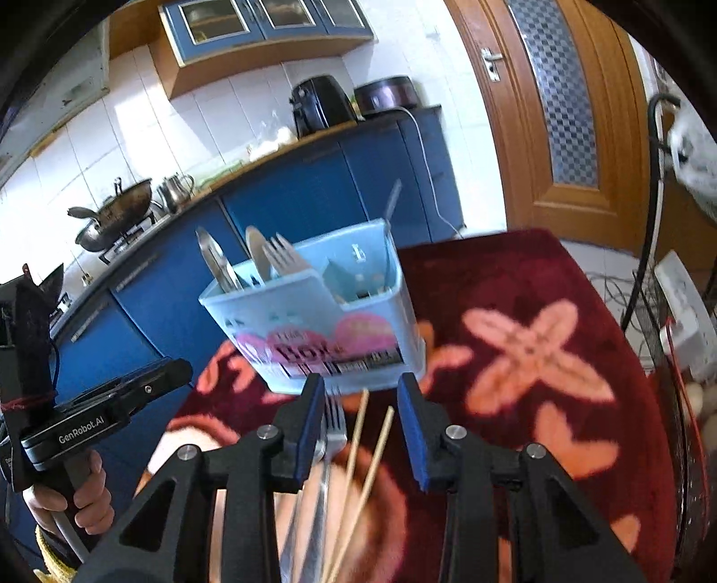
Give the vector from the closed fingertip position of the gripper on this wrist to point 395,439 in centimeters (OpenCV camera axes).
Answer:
(3.0, 7.1, 8.3)

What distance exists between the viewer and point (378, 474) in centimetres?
19.0

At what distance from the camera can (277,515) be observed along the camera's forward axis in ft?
0.59

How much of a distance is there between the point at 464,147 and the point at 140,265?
155.5 cm

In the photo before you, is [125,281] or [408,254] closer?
[408,254]

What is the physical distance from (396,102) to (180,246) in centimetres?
118.0

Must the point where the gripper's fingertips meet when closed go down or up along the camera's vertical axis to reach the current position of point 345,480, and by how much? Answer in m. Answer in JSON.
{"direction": "down", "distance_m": 0.101}

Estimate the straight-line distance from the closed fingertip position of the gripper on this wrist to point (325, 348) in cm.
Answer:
11.5

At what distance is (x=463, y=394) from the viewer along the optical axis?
22.5 cm

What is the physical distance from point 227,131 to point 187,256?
786 mm

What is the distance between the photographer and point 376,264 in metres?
0.25

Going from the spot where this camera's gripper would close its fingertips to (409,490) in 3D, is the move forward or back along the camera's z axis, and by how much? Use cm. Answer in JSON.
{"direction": "forward", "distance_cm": 4.2}

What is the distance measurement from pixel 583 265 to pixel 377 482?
1.40m

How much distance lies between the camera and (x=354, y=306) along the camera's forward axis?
208 mm

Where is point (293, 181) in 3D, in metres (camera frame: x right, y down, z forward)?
(-0.203, -0.400, 0.768)

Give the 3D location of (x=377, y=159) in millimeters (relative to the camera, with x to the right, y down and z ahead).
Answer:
(73, -608, 982)

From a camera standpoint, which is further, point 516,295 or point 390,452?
point 516,295

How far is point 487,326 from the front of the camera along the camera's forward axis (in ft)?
0.90

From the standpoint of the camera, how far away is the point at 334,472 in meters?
0.20

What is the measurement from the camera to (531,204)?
1.17 metres

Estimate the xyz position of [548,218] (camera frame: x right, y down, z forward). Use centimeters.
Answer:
(99.9, -49.2, 114.2)

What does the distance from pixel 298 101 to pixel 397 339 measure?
1202mm

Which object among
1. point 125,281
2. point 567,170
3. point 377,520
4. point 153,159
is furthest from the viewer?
point 567,170

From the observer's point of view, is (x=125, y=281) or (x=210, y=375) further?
(x=125, y=281)

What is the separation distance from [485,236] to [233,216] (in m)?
0.63

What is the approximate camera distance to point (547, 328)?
9.44 inches

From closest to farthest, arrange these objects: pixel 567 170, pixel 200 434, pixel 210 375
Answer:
pixel 200 434 → pixel 210 375 → pixel 567 170
